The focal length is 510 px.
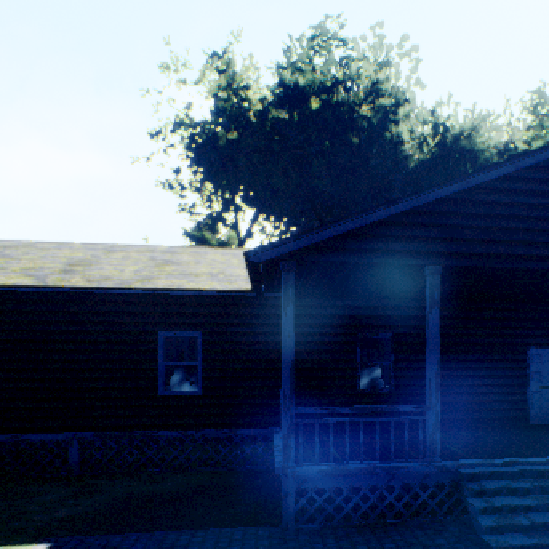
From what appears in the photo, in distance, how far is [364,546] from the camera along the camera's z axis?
712 centimetres

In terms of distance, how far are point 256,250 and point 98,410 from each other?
7.45m

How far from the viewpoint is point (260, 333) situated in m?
13.4

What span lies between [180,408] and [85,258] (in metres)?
5.50

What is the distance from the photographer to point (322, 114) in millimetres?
40699

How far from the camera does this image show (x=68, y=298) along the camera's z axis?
1353cm

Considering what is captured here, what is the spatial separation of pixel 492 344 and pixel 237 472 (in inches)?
302

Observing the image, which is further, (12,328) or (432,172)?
(432,172)

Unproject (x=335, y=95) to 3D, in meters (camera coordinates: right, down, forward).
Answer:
(5.13, -13.75, 42.63)

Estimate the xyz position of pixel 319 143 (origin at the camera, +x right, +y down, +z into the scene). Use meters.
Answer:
(4.30, -11.22, 47.27)

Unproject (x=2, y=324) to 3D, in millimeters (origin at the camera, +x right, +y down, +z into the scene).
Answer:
(-6329, 1302, 13424)

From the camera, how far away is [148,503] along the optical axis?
1013 centimetres

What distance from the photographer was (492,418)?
13.1m

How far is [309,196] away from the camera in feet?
152

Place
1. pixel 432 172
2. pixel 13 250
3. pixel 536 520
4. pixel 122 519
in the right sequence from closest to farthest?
1. pixel 536 520
2. pixel 122 519
3. pixel 13 250
4. pixel 432 172

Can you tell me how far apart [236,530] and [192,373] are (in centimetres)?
1513

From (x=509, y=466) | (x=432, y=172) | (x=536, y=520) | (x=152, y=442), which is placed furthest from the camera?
(x=432, y=172)

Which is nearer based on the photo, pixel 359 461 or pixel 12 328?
pixel 359 461

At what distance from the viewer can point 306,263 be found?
28.9 ft

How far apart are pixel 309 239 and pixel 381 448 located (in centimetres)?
480

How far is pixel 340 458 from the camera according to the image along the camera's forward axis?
916 cm

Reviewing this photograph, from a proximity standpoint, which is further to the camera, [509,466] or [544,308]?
[544,308]

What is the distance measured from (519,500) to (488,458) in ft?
4.66
